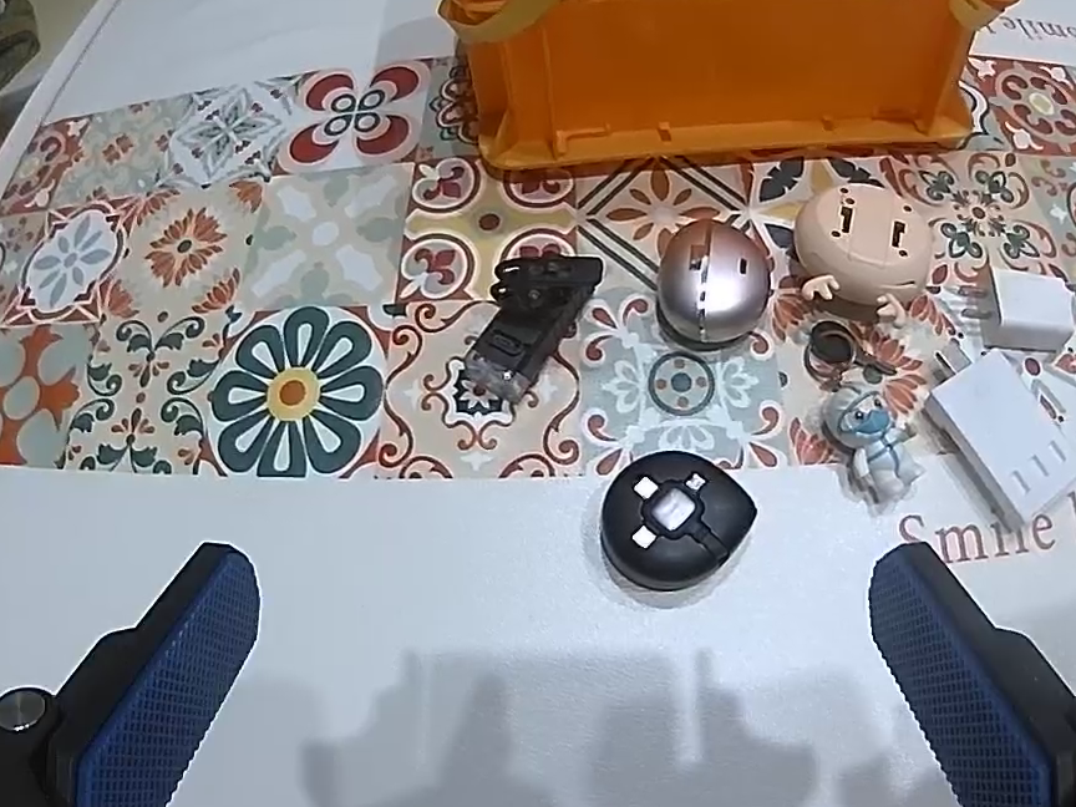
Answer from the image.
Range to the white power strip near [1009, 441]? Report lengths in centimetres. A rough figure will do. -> 30 cm
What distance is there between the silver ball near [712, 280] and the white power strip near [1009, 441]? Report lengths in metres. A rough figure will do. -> 0.16 m
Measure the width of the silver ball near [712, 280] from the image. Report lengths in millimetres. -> 53 mm
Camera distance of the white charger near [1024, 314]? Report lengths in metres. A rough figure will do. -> 0.32 m
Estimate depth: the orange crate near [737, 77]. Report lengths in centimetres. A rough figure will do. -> 38 cm
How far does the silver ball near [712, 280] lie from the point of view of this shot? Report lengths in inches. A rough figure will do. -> 13 in
